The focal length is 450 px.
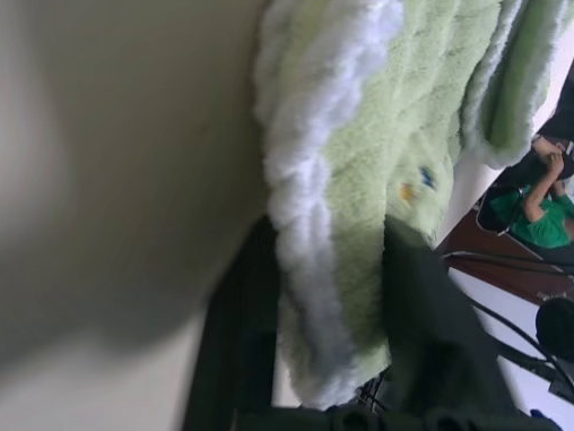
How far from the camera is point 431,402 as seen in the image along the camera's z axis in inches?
3.29

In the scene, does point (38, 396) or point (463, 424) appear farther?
point (38, 396)

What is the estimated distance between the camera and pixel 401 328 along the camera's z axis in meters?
0.094

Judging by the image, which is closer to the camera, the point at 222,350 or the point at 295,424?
the point at 295,424

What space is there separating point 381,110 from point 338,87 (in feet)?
0.053

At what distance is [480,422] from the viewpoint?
2.38 inches

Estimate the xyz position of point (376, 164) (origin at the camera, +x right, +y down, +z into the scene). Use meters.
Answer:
(0.020, -0.011, 0.100)

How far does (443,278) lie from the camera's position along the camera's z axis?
0.311 feet

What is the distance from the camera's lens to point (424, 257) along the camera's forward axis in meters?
0.099

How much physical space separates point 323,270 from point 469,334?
0.105 feet

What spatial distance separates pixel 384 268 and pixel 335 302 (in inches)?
0.56

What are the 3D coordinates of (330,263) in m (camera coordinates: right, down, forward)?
(0.010, 0.010, 0.099)

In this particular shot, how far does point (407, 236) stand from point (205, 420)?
0.060 m

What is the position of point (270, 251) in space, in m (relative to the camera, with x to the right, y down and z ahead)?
(-0.004, 0.008, 0.102)

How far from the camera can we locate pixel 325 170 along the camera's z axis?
0.093 metres

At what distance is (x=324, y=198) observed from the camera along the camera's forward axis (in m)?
0.095

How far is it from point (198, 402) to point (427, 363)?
42mm

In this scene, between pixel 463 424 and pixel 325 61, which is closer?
pixel 463 424

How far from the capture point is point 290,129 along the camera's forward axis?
0.295 feet

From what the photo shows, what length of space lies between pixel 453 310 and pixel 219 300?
0.046 meters

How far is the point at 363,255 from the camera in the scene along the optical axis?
101 millimetres
